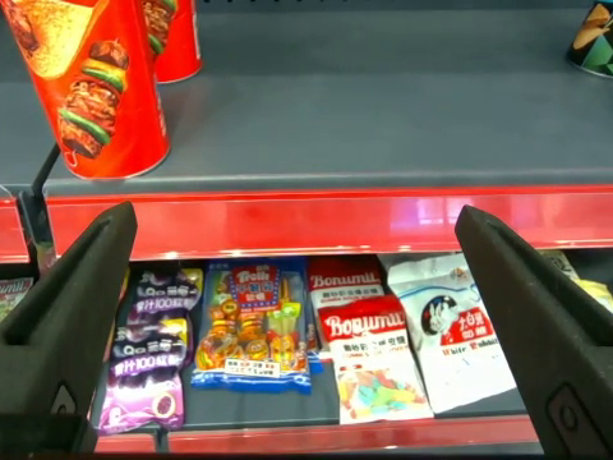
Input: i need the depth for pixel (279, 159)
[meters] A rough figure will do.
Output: Close to 0.27 m.
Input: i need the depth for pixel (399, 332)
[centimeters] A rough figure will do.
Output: 62 cm, roughly.
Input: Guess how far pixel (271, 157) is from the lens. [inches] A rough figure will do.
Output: About 11 in from the camera.
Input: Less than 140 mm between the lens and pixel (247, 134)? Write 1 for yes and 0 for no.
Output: 0
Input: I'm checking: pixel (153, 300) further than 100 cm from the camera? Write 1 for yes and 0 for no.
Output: 0
